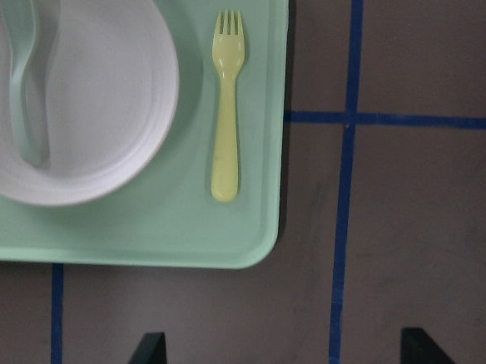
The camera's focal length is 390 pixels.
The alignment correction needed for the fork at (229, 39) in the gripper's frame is 0.032 meters left and 0.172 meters up.
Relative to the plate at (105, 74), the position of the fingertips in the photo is lower.
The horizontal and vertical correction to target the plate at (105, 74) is 0.134 meters left and 0.145 meters up.
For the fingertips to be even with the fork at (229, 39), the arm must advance 0.172 meters.
